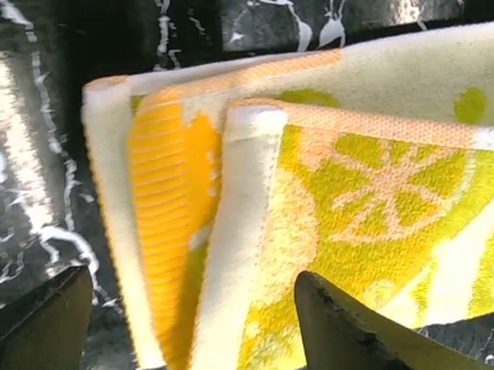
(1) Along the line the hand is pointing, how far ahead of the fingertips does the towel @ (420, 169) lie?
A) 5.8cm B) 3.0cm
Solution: B)
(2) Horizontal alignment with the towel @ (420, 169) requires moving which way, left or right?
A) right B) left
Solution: A)
